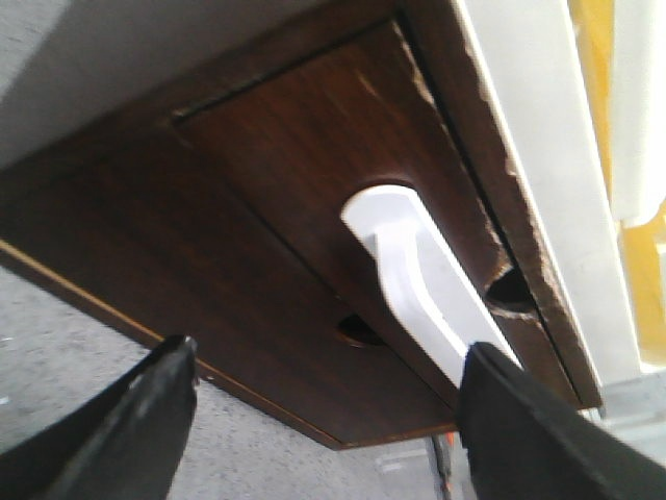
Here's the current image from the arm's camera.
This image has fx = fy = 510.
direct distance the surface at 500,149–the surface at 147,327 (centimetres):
19.6
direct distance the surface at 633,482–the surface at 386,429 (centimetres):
33.9
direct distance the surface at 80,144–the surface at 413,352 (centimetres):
19.8
